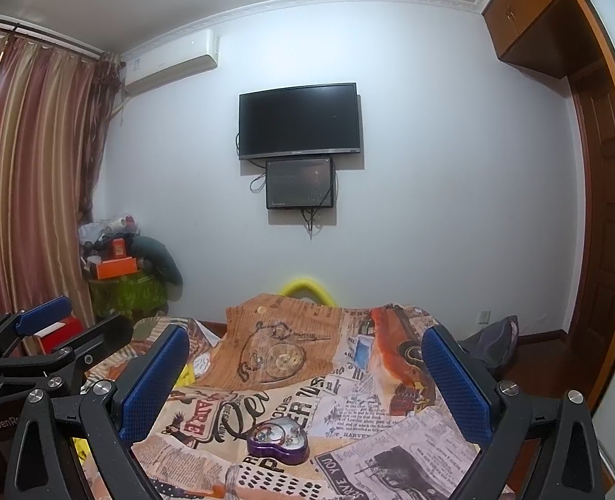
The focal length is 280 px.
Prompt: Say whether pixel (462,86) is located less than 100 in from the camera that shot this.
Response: Yes.

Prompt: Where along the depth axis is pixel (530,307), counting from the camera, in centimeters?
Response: 147.1 cm.

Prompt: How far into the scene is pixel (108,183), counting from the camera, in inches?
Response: 72.1 in.

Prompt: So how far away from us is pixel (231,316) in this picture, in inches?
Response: 36.6 in.

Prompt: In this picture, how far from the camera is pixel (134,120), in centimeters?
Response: 172.7 cm.

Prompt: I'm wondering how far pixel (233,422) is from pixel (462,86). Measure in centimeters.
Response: 198.4 cm.

